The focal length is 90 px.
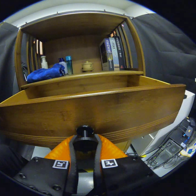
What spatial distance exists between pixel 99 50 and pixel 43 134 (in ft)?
2.356

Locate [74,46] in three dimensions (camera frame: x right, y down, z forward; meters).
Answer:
(-0.168, -0.467, 0.577)

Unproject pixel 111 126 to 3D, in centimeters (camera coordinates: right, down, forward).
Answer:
(2.9, 6.4, 16.8)

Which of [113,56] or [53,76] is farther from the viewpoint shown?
[113,56]

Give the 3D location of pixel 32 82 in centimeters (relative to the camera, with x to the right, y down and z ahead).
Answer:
(-30.8, -9.3, 33.6)

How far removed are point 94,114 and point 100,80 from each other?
0.328 meters

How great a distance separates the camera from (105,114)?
155 mm

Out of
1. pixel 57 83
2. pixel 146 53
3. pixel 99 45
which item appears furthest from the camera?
pixel 146 53

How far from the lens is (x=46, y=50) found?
539 millimetres

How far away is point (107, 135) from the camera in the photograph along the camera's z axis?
17.3 cm

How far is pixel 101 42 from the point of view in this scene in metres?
0.524

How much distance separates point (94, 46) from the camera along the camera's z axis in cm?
60.0

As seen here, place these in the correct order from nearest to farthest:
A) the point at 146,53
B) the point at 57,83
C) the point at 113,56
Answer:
1. the point at 57,83
2. the point at 113,56
3. the point at 146,53

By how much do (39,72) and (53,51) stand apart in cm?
33.5

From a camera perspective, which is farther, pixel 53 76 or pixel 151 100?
pixel 53 76

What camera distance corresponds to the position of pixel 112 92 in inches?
5.71

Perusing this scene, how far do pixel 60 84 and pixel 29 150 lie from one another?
2.736ft

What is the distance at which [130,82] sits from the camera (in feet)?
1.443

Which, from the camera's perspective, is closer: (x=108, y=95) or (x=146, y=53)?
(x=108, y=95)

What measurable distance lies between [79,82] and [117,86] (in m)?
0.206

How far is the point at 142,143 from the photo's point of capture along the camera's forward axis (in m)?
0.586

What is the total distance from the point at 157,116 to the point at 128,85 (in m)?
0.307

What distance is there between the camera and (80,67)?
0.652 meters
